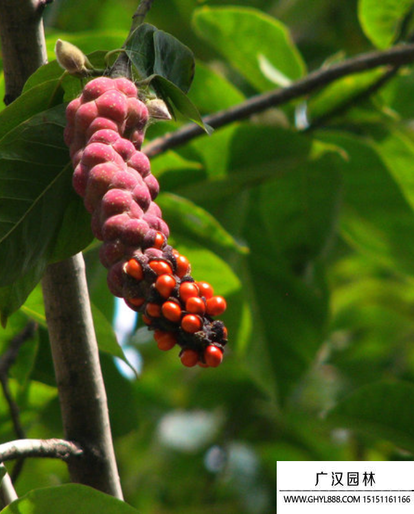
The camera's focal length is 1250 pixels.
(1) distance from camera to the flower bud at pixel x=71, y=58? I need it in millimeters.
Solution: 548 millimeters
(2) How far is the pink segmented pod at pixel x=138, y=223 from where the picture was taken? I need it in millimeters.
Solution: 494 millimeters
(3) Between point x=173, y=306 and point x=82, y=215, which is nearer the lens?
Solution: point x=173, y=306
(4) What's the range from the camera to the cluster of orange seeds at pixel x=178, y=307? I need it in millimeters.
Solution: 480 millimeters
(5) whats closer to the camera point x=111, y=339 or point x=164, y=269
Solution: point x=164, y=269
(6) I'd like to know the distance between point x=164, y=269 and the pink segmented pod at pixel x=138, y=223. I need it in millimeters.
Solution: 22 millimeters
